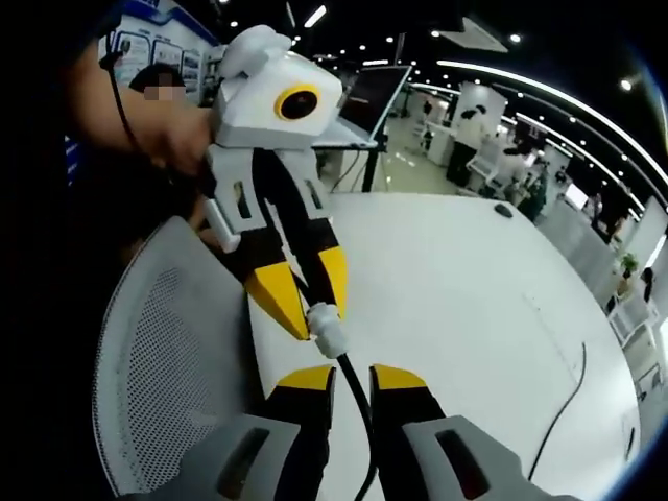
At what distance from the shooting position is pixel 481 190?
2.49 meters

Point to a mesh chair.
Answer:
(158, 346)

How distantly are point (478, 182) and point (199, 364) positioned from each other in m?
3.42

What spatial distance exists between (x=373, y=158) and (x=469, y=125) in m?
2.92

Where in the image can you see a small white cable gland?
(326, 327)

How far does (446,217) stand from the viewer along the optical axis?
60.0cm

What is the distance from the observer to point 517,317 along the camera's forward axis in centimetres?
35.6

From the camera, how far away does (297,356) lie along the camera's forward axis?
261 millimetres

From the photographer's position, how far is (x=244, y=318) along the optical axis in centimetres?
29.9

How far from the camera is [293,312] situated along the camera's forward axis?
0.12m

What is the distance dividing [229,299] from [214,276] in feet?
0.13

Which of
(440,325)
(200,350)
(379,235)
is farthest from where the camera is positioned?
(379,235)

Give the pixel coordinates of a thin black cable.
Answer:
(358,396)

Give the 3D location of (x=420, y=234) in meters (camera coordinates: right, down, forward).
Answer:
(0.184, -0.060, 0.507)

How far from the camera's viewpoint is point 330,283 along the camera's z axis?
0.442 feet

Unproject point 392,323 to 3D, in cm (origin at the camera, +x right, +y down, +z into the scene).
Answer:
(7.5, 9.7, 32.0)

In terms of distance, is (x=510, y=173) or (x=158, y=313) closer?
(x=158, y=313)

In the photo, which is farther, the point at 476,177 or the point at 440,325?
the point at 476,177

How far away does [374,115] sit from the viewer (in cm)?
48.8

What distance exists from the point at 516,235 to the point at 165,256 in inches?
37.68
